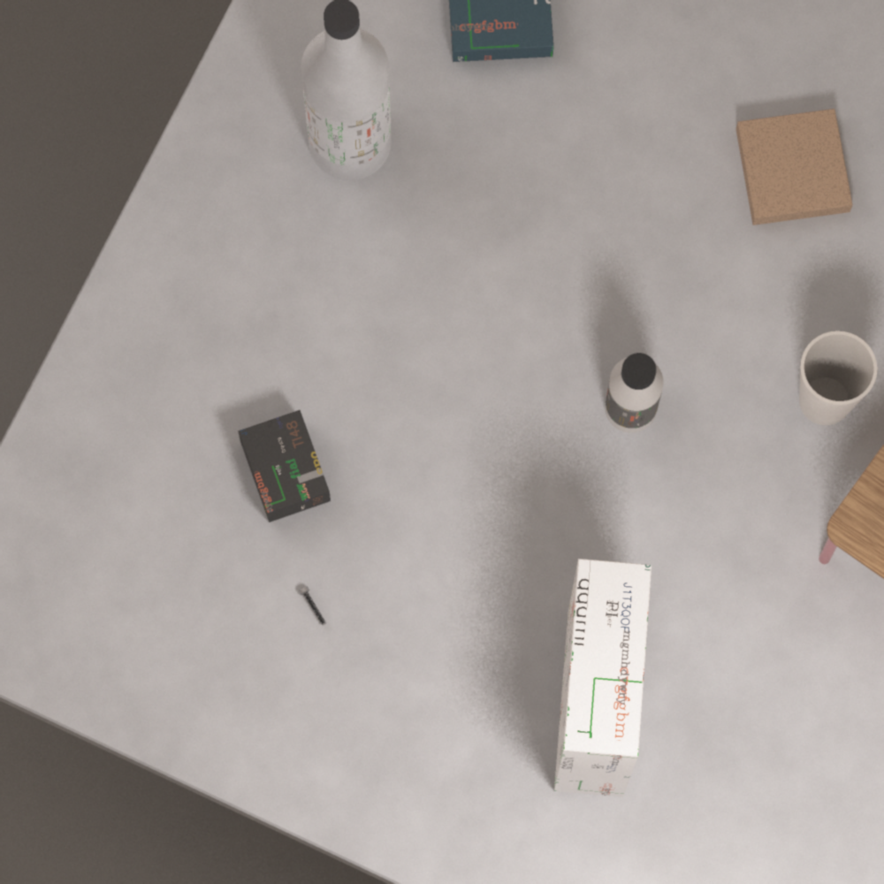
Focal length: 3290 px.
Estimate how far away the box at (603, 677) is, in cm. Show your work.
True size ≈ 6.8 cm
Endpoints: (563, 674), (643, 681)
Size in pixels = √((643 − 563)² + (681 − 674)²) = 80 px
Depth = focal length × true size / size in pixels = 3290 × 6.8 / 80 = 279.6 cm
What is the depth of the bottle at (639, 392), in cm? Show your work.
True size ≈ 4.6 cm
Endpoints: (609, 387), (660, 397)
Size in pixels = √((660 − 609)² + (397 − 387)²) = 52 px
Depth = focal length × true size / size in pixels = 3290 × 4.6 / 52 = 291.0 cm
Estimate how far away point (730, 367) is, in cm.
297.1
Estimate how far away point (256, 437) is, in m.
2.91
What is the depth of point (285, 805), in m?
2.87
